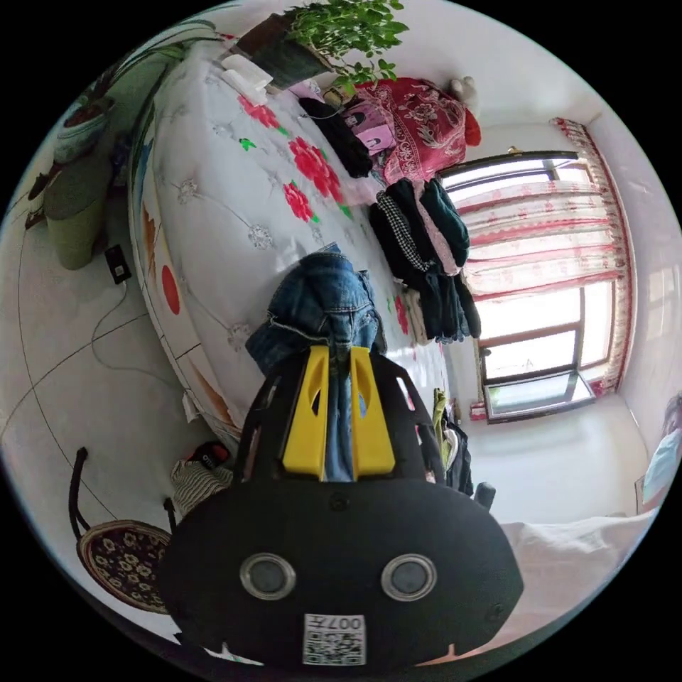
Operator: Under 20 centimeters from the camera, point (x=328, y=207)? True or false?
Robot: false
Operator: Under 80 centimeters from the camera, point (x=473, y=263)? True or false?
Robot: false
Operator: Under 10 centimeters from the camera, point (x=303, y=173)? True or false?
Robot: false
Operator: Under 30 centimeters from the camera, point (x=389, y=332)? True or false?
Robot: false
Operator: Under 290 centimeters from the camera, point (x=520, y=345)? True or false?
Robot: true
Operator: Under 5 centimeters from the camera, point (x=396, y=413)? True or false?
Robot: false
